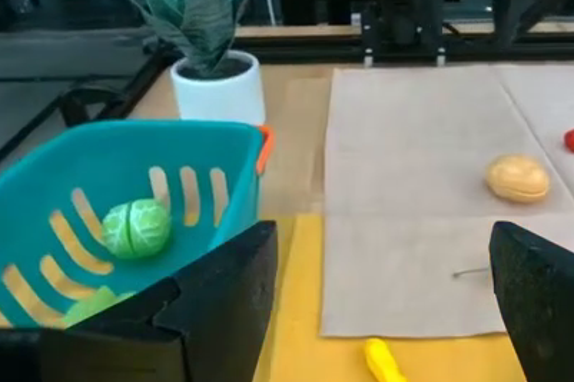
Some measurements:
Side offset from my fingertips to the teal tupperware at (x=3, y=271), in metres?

0.225 m to the left

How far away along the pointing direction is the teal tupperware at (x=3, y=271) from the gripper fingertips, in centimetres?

15.0 cm

